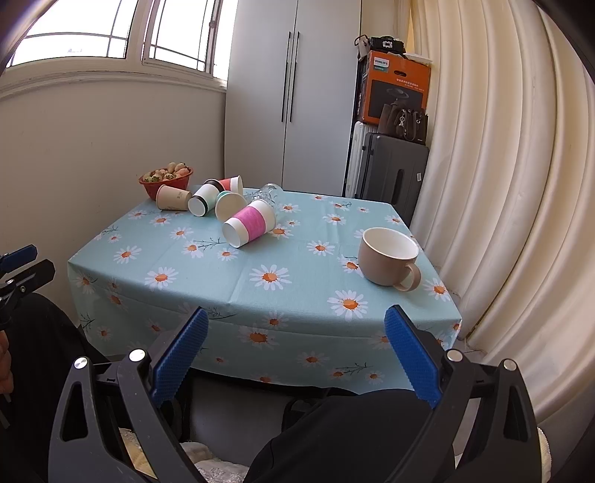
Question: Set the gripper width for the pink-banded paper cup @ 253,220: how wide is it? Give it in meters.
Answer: It's about 0.060 meters across.

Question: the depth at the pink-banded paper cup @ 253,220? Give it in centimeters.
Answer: I'd say 41.8 centimeters.

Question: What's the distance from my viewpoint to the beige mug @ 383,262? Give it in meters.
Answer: 0.324 meters, roughly.

